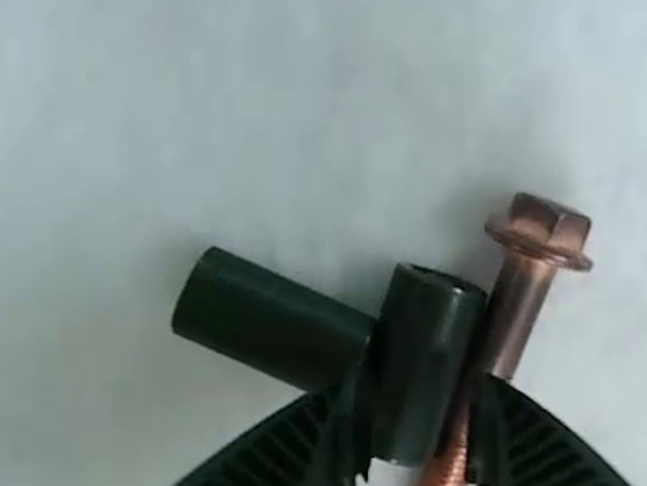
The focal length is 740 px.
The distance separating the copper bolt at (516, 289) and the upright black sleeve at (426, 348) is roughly 0.019 m.
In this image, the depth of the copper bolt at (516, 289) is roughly 0.128 m.
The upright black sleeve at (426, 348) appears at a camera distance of 0.126 m.
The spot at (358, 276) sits 0.142 m from the camera.
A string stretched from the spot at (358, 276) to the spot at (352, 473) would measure 0.039 m.
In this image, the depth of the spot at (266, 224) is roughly 0.143 m.
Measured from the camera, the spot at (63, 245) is 0.150 m away.
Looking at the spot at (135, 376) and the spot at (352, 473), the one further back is the spot at (135, 376).
